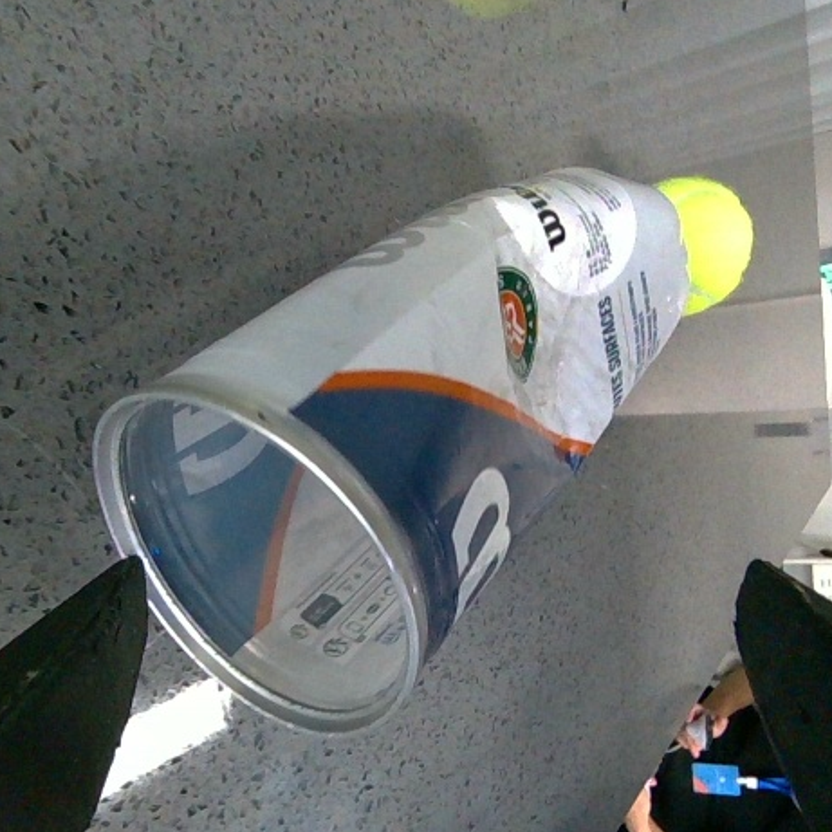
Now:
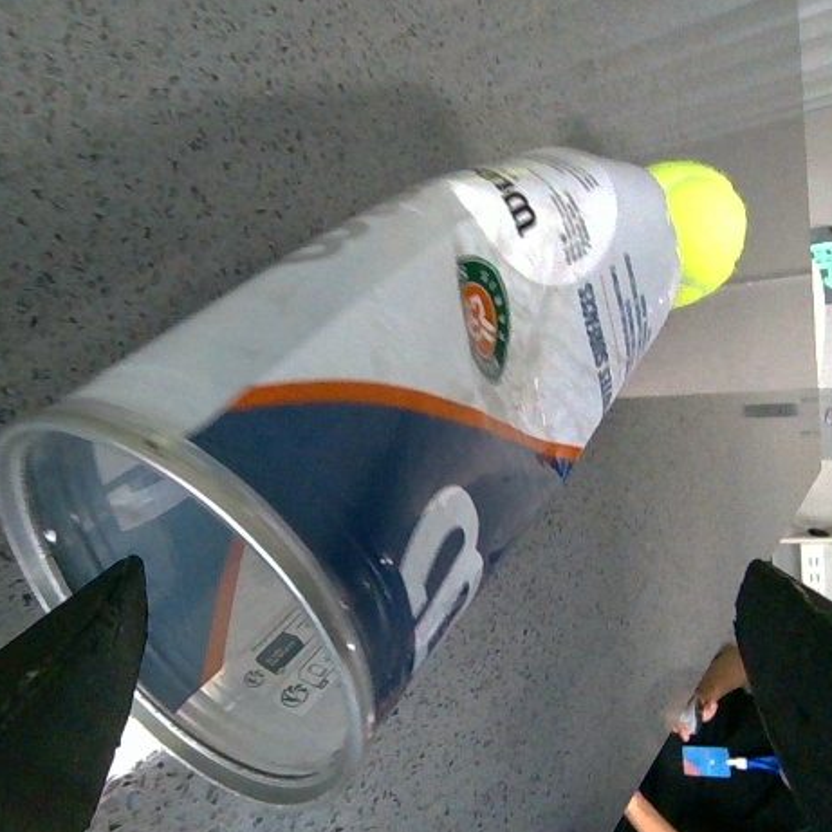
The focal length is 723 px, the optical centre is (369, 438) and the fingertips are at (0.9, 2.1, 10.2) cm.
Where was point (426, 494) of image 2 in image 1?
[472, 472]
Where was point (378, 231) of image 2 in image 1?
[432, 241]
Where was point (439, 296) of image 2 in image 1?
[483, 302]
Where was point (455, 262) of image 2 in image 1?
[496, 272]
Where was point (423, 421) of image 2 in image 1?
[469, 409]
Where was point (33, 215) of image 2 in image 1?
[119, 213]
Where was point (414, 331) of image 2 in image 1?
[463, 331]
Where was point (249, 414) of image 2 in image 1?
[337, 394]
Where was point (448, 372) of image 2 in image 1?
[489, 369]
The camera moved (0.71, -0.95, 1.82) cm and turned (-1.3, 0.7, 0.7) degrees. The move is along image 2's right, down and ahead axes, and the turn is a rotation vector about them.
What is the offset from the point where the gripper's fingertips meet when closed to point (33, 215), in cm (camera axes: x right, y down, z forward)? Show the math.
Match in image 1: (119, 213)
Lens distortion: small
With the camera's turn undone = (119, 213) rotated by (1.3, -0.7, -0.7) degrees = (104, 197)
Shift in x = 104 - 33 = 71 px
Pixels from centre = 104 - 369 = -265 px
Depth = (focal length · move right - pixels from centre · move ahead) / shift = (723 · 0.71 - (-265) · 1.82) / 71 = (513.33 - (-482.3)) / 71 = 995.63 / 71 = 14.0 cm
Right of the camera = (x - centre x) · depth / focal length = (33 - 369) · 14.0 / 723 = -6.5 cm
Down from the camera = (y - centre y) · depth / focal length = (215 - 438) · 14.0 / 723 = -4.3 cm
Offset = (right, down, depth) - fingertips = (-6.5, -4.3, 14.0) - (0.9, 2.1, 10.2) = (-7.4, -6.4, 3.8) cm
Would closing now pinch that exact spot? no
